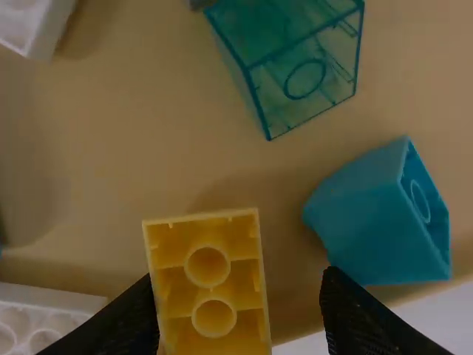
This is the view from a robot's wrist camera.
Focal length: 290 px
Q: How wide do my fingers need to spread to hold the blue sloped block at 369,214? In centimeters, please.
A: Roughly 4 cm
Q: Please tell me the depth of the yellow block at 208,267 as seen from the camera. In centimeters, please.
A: Roughly 8 cm
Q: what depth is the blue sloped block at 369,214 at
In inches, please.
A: Roughly 3 in
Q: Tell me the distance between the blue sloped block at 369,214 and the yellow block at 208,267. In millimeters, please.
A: Roughly 47 mm
